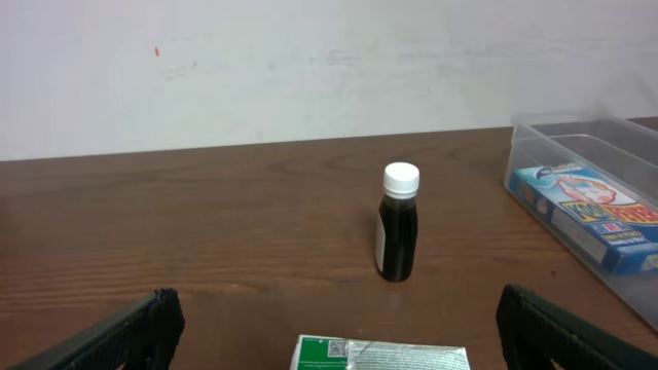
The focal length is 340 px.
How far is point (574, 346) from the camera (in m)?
0.065
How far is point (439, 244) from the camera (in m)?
0.366
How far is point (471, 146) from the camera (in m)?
0.576
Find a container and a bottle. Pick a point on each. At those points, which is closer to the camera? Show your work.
Container: at (604, 144), depth ≈ 41.0 cm
Bottle: at (398, 217), depth ≈ 28.8 cm
Compare the depths: 28.8 < 41.0
Closer to the camera: bottle
